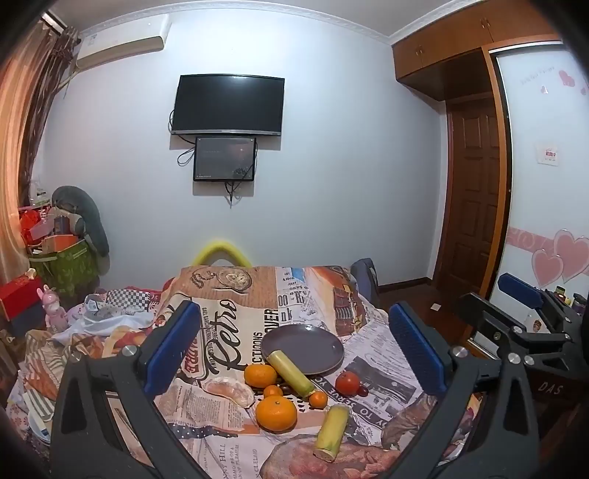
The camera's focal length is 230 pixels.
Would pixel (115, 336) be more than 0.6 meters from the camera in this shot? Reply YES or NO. NO.
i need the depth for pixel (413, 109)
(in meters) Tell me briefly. Approximately 1.70 meters.
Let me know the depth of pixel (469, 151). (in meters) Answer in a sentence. The depth is 1.56 meters.
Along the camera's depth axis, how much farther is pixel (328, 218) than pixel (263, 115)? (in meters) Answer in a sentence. It's 0.37 meters farther away.
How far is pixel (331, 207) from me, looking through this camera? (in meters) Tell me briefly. About 1.67 meters from the camera.
